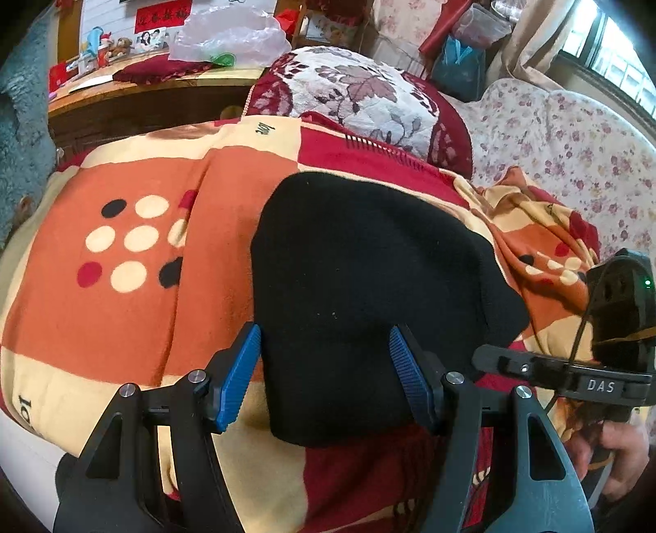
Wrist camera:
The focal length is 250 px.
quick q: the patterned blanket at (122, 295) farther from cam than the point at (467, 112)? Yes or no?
no
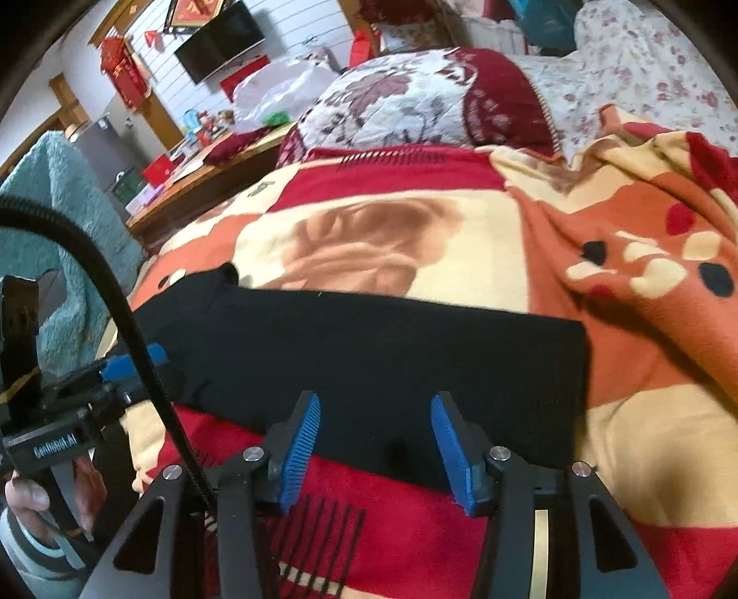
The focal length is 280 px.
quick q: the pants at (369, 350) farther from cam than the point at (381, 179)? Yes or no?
no
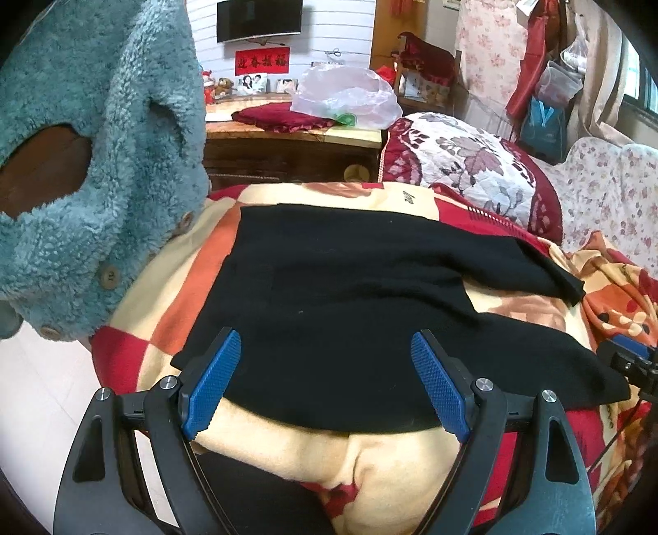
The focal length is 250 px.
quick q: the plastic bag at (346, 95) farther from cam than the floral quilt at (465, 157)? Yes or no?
yes
